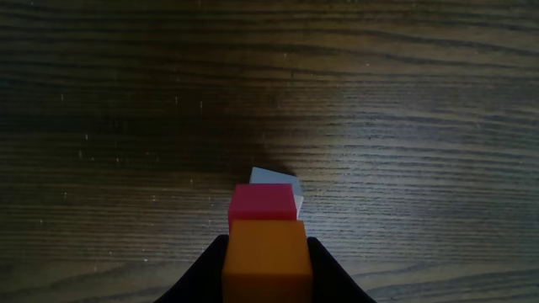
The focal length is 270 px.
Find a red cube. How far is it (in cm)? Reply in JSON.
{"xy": [263, 201], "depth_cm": 10.7}
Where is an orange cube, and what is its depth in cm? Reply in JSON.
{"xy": [266, 268], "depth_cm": 7.5}
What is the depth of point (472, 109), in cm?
14.2
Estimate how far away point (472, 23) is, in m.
0.13
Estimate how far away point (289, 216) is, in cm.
9.8
